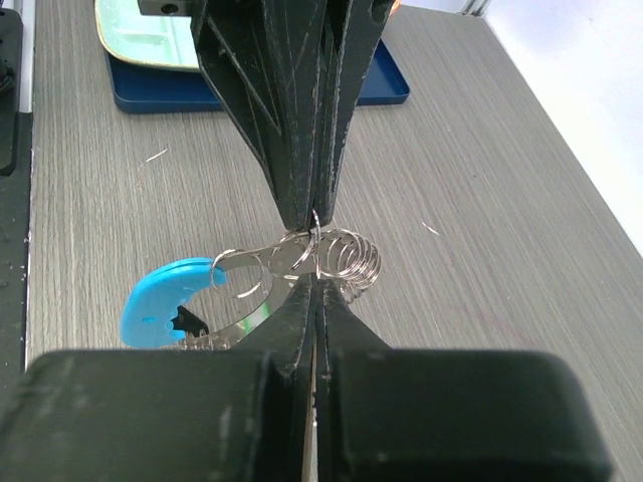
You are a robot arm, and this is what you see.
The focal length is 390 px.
Out of the point at 293,317 and the point at 373,136, which is closer in? Answer in a sentence.
=> Of the point at 293,317 and the point at 373,136, the one in front from the camera's view is the point at 293,317.
I'm trying to figure out if the point at 422,138 or the point at 286,154 is closer to the camera. Which? Answer in a sentence.
=> Of the point at 422,138 and the point at 286,154, the camera is closer to the point at 286,154.
Which object has the greater depth, the point at 220,209 or the point at 604,141? Answer in a sentence.
=> Between the point at 220,209 and the point at 604,141, the greater distance from the camera belongs to the point at 604,141.
What's the range from the camera to the point at 114,140? Roughly is fine. Tell me briefly.
=> The point at 114,140 is at a depth of 14 in.
Next, the distance between the point at 373,136 and the point at 114,140. Roughly is fine. Answer in a sentence.
=> Taking depth into account, the point at 373,136 and the point at 114,140 are 11 in apart.
